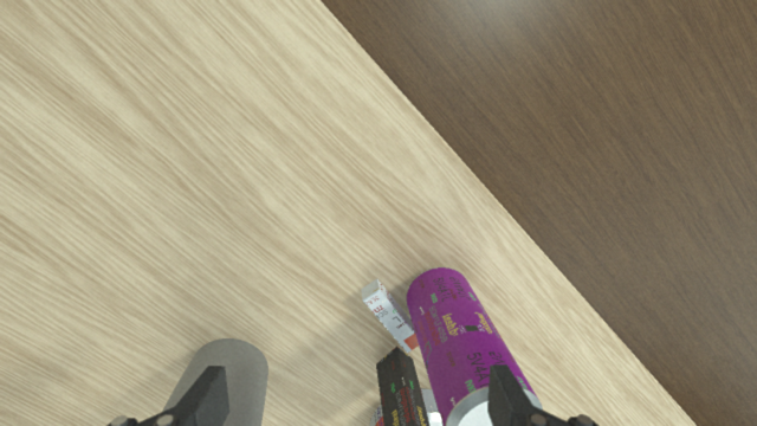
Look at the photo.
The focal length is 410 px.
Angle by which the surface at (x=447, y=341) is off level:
90 deg
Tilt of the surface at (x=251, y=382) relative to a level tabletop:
87 deg
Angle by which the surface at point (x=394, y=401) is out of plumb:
0 deg
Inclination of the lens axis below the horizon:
69 deg
